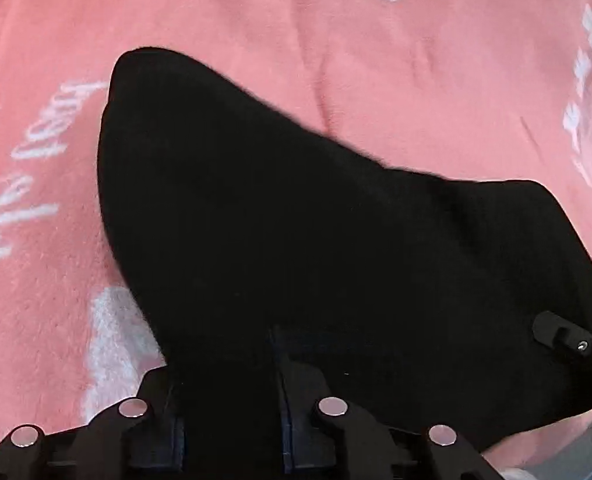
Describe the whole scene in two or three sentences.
A piece of black fabric, possibly a garment, lies on a pink cloth with white lettering or markings. Black gripper parts with round, pale fasteners are visible along the bottom edge and at the right side.
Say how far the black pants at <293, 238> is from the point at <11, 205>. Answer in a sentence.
The actual distance between the black pants at <293, 238> and the point at <11, 205> is close to 15.0 cm.
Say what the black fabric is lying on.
A pink cloth with white markings.
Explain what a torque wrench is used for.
It tightens a bolt or nut to a specific torque, so it is neither too loose nor too tight.
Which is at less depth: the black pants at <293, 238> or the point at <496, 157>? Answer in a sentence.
Between the black pants at <293, 238> and the point at <496, 157>, the one more in the foreground is the black pants at <293, 238>.
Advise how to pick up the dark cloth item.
Pinch it gently at an edge or corner and lift slowly, so the cloth underneath isn't dragged along.
